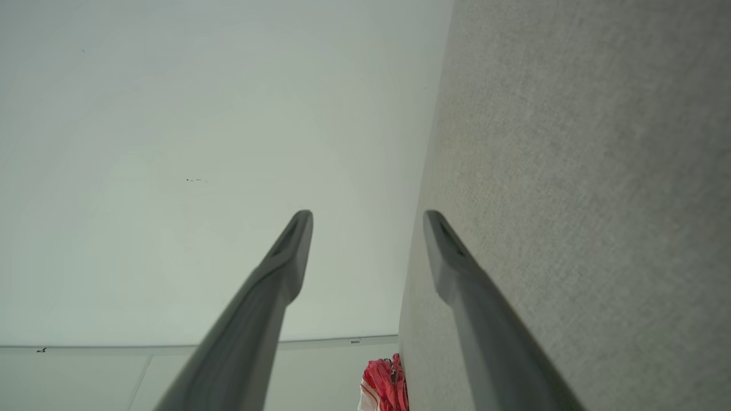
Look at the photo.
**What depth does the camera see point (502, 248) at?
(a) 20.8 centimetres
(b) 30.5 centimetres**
a

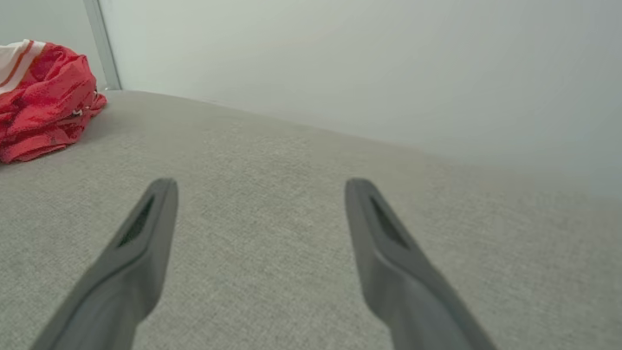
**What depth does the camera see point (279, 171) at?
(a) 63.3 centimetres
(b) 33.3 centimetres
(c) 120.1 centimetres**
b

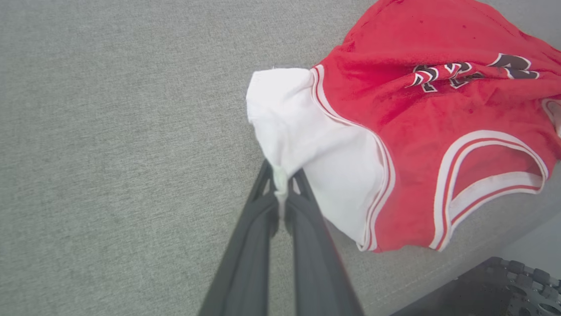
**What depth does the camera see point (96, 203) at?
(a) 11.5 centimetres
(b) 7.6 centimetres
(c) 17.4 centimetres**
c

